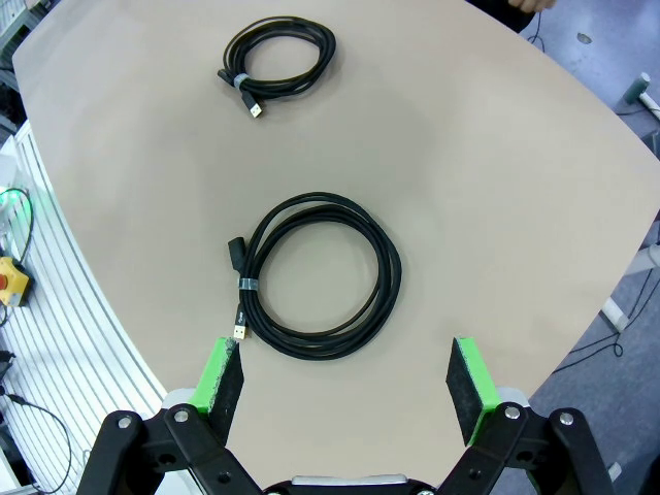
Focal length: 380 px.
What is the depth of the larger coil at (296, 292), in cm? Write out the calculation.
Real span ≈ 15.5 cm
Endpoints: (250, 329), (381, 228)
Span in pixels = sqrt((381 - 250)^2 + (329 - 228)^2) = 165 px
Distance from the camera = focal length * real span / span in pixels = 380 * 15.5 / 165 = 35.7 cm
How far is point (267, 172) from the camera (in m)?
0.389
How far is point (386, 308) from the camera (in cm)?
33.1
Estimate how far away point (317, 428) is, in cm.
33.2
